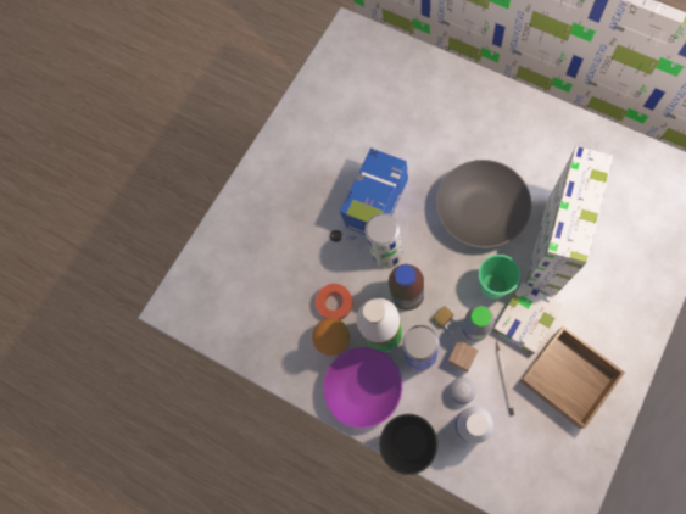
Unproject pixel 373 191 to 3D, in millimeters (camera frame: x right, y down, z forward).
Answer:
(53, -108, 956)

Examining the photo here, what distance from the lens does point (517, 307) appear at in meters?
0.92

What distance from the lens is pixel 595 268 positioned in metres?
0.94

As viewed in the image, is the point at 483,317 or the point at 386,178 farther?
the point at 386,178

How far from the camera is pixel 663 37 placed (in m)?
0.86

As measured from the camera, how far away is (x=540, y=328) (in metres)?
0.90

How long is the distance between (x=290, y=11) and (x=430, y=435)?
70.28 inches

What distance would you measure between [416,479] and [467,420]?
3.036 ft

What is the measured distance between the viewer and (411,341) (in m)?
0.82

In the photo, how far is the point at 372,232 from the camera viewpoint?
0.88 metres

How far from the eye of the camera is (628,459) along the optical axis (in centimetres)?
127.7

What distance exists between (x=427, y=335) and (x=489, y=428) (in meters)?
0.16

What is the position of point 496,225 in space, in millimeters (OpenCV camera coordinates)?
(271, -54, 985)

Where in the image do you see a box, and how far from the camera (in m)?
[374, 189], 0.957 m

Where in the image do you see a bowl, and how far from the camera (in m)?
(484, 204), 1.001 m

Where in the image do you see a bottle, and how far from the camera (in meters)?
[406, 286], 0.863 meters

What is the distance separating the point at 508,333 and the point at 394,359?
0.635 ft

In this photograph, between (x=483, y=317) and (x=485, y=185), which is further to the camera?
(x=485, y=185)

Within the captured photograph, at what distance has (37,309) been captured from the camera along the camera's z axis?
1.94 meters
